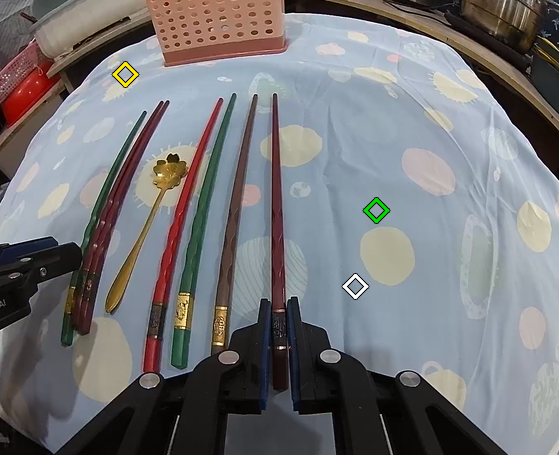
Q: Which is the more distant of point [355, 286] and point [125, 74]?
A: Point [125, 74].
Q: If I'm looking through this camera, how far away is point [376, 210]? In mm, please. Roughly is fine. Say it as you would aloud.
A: One hundred fifty-three millimetres.
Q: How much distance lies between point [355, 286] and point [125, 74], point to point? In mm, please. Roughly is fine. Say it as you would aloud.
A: Four hundred sixty-three millimetres.
